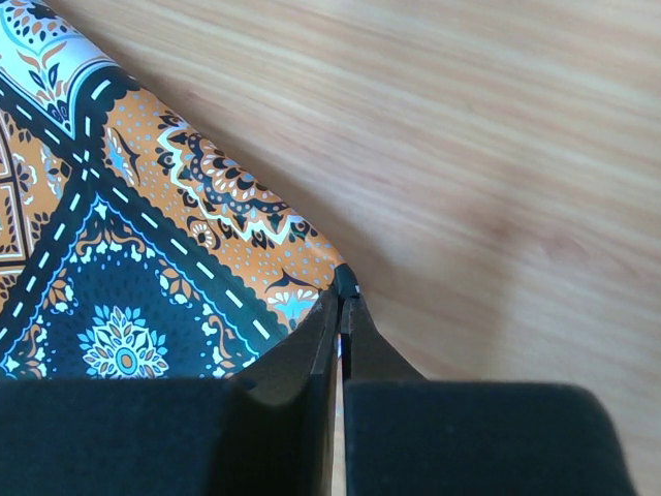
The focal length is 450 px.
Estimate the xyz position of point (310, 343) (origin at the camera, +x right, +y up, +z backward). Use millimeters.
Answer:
(-4, -21, -98)

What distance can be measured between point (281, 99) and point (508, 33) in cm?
7.9

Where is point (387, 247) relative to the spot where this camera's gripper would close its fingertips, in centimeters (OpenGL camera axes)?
(1.5, 1.9, -0.5)

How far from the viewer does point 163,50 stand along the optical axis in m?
0.174

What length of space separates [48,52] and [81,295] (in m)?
0.097

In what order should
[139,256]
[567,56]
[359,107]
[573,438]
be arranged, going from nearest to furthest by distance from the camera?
[573,438], [567,56], [359,107], [139,256]

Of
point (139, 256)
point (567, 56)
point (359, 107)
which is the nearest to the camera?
point (567, 56)

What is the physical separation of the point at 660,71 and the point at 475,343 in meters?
0.099

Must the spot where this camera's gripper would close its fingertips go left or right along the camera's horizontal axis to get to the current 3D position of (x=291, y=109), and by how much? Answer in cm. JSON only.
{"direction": "left", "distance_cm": 1.8}

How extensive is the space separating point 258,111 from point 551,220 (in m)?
0.108

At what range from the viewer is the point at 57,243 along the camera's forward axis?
7.76 inches

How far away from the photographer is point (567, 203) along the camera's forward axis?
13.2 cm

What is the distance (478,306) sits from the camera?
146mm

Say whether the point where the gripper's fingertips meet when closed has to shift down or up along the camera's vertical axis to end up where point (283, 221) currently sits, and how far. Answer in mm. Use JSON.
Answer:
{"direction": "up", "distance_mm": 28}

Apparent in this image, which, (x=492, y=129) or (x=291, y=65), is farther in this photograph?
(x=291, y=65)

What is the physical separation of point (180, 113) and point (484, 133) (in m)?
0.114

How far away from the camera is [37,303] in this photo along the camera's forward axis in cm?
20.6

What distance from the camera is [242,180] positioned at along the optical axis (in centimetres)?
15.7

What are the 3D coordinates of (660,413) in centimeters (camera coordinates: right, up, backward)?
(10.3, -5.2, -13.1)

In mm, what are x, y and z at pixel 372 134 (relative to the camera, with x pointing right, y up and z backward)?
(14, 39, -151)

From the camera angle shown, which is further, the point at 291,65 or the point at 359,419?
the point at 291,65

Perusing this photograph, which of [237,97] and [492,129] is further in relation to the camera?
[237,97]

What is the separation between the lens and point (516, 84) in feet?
0.435

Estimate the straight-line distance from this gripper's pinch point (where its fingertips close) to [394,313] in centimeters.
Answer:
2.0

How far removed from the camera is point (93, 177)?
7.21 inches

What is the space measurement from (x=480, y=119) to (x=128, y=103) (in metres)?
0.126

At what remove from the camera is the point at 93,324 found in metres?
0.197
